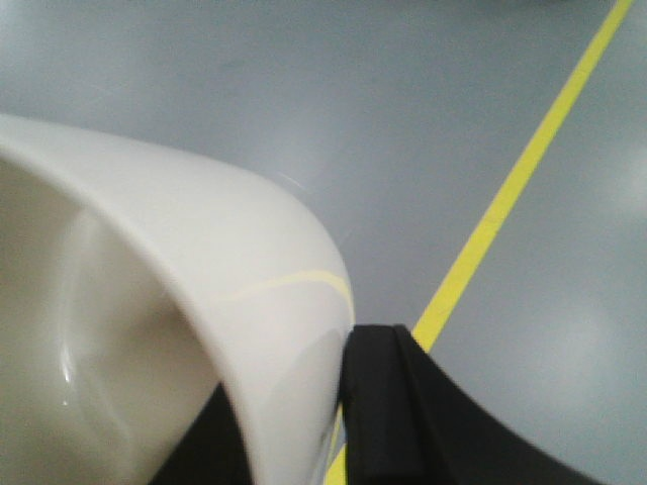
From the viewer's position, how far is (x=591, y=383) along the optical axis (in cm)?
110.4

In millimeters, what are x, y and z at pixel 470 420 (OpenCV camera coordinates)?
(23, 30, 77)

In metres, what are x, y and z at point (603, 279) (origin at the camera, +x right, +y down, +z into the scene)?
(0.714, 0.140, 1.267)

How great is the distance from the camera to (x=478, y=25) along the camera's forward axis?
6.491 feet

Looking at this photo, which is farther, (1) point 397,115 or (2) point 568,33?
(2) point 568,33

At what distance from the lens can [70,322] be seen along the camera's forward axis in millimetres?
159

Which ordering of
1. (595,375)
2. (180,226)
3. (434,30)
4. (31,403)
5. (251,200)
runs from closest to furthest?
1. (180,226)
2. (251,200)
3. (31,403)
4. (595,375)
5. (434,30)

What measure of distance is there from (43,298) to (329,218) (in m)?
1.20

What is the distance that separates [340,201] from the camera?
55.25 inches

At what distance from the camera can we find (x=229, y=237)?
0.309 feet

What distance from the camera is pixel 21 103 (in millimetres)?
1628

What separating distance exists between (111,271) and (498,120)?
64.85 inches

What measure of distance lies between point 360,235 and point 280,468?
125.8 cm

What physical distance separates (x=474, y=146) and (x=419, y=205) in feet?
1.04

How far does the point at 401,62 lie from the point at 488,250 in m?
0.84

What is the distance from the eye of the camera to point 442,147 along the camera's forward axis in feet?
5.08

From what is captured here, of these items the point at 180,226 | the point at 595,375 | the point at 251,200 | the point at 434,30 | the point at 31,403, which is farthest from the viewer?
the point at 434,30

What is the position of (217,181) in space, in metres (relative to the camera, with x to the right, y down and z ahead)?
(-0.023, -0.010, 0.111)

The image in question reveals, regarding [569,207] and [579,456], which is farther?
[569,207]

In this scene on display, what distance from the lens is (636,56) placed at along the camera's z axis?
1867 mm

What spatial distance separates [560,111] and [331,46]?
834 mm

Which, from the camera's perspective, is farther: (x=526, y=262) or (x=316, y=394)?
(x=526, y=262)

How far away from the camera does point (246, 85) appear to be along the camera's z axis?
171.2 centimetres
